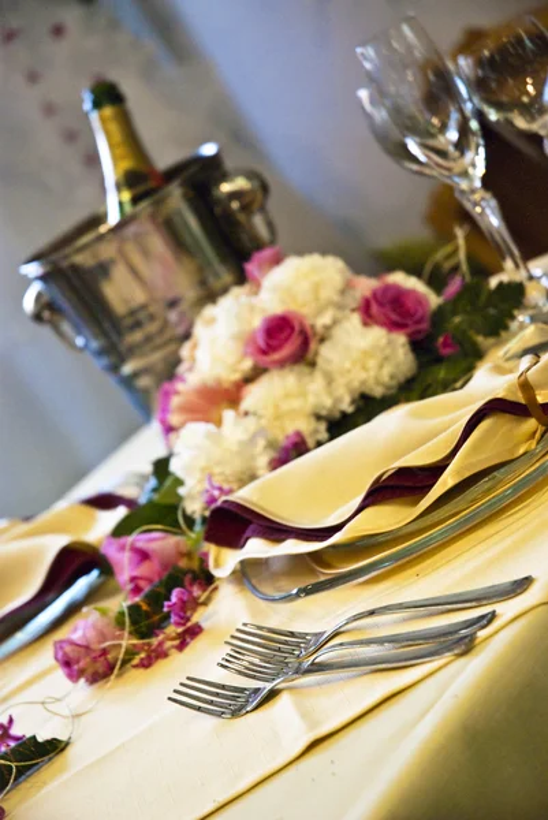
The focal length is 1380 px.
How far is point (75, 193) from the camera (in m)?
1.874
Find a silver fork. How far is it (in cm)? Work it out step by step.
Location: (316, 638)
Edge pixels: (223, 658), (532, 581)
Size in pixels = sqrt((532 - 223)^2 + (658 - 581)^2) = 318 px
Real size ≈ 17.3 cm
Depth = focal length * real size / size in pixels = 1380 * 17.3 / 318 = 75.1 cm
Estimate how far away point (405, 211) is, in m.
1.424
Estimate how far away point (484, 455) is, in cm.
76.9
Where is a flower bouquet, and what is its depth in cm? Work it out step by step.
Location: (268, 420)
Edge pixels: (55, 653), (407, 276)
Size in pixels = sqrt((407 - 55)^2 + (653 - 276)^2) = 516 px
Real size ≈ 37.3 cm
Depth = focal length * real size / size in pixels = 1380 * 37.3 / 516 = 99.8 cm
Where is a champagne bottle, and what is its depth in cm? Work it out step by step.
Location: (119, 151)
Edge pixels: (100, 81), (134, 207)
Size in pixels = sqrt((134 - 100)^2 + (207 - 81)^2) = 131 px
Real size ≈ 13.2 cm
Depth = focal length * real size / size in pixels = 1380 * 13.2 / 131 = 139.1 cm
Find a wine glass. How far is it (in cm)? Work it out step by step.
Location: (432, 125)
Edge pixels: (380, 34), (525, 280)
Size in pixels = sqrt((525 - 380)^2 + (280 - 34)^2) = 286 px
Real size ≈ 20.2 cm
Depth = focal length * real size / size in pixels = 1380 * 20.2 / 286 = 97.5 cm
